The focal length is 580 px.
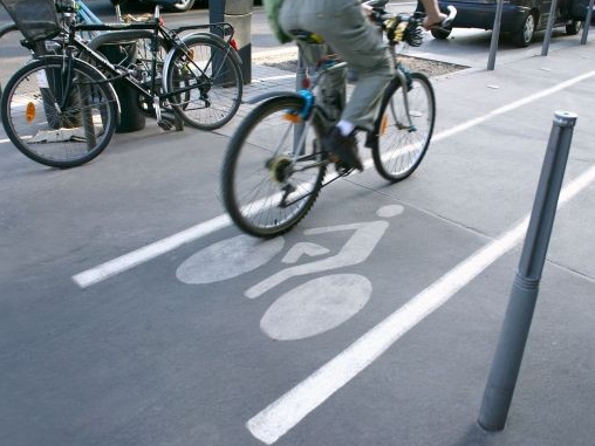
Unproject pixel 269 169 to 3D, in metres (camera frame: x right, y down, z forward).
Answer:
(-0.16, -0.32, 3.43)

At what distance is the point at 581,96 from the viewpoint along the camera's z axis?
728cm

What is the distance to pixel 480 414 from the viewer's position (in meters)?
2.13

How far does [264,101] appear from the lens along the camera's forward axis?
3.24 m

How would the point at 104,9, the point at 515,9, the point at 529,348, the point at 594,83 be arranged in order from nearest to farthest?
the point at 529,348 → the point at 594,83 → the point at 515,9 → the point at 104,9

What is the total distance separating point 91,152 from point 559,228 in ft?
11.4

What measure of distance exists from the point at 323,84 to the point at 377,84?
329 millimetres

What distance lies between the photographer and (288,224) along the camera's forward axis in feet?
11.8

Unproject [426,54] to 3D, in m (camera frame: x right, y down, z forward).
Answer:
(2.17, -2.83, 9.66)

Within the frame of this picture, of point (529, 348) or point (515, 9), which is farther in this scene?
point (515, 9)

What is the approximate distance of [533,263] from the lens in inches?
70.2

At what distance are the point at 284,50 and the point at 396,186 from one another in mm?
6039

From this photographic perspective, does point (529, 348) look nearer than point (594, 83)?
Yes

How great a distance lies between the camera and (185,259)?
129 inches

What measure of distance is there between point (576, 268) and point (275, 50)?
745 cm

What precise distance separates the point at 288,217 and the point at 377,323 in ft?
3.67

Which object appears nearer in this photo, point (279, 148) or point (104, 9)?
point (279, 148)

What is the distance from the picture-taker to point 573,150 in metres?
5.20

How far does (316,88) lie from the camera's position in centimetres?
354

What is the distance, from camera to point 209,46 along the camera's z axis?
555cm

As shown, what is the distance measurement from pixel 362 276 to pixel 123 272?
128cm

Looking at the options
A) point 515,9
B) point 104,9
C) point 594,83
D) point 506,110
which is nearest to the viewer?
point 506,110

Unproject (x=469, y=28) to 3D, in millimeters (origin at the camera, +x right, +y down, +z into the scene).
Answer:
(3432, -3884, 11464)
